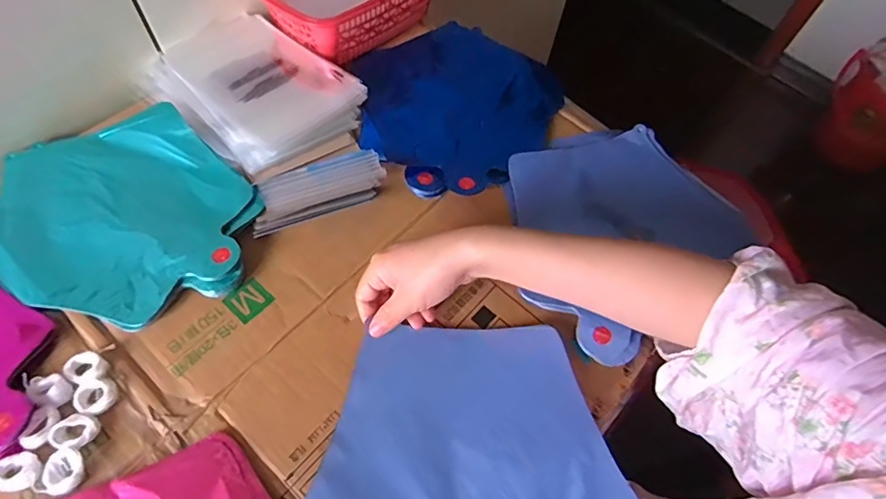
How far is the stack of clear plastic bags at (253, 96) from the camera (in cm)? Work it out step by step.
Endpoints: (178, 43), (324, 142)
Actual size ≈ 18.8 cm
Apparent size = √((324 − 178)² + (142 − 43)²) = 176 px
Focal length ≈ 510 px
Distance = focal length × actual size ÷ apparent size = 510 × 18.8 ÷ 176 = 54.5 cm
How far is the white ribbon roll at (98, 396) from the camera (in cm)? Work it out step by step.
Endpoints: (72, 396), (119, 396)
Actual size ≈ 3.6 cm
Apparent size = 119 − 72 = 47 px
Distance = focal length × actual size ÷ apparent size = 510 × 3.6 ÷ 47 = 39.1 cm
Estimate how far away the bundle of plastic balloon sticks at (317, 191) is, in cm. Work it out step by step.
Endpoints: (253, 227), (385, 170)
Actual size ≈ 13.9 cm
Apparent size = √((385 − 253)² + (227 − 170)²) = 144 px
Distance = focal length × actual size ÷ apparent size = 510 × 13.9 ÷ 144 = 49.2 cm
